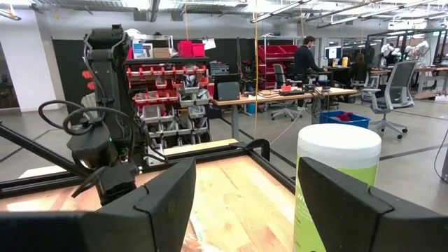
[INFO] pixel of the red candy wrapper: Not in this picture.
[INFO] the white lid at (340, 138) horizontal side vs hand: Right.
